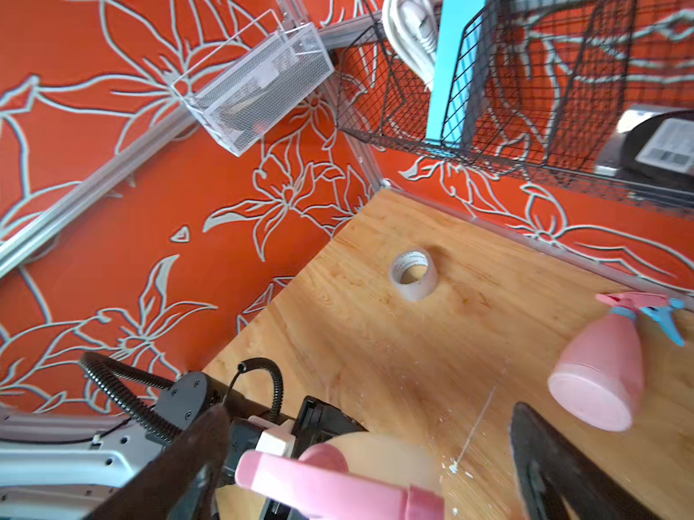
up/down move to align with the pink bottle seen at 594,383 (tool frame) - 175 millimeters down.
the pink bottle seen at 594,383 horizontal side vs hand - Right.
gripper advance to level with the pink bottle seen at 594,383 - 167 millimeters.
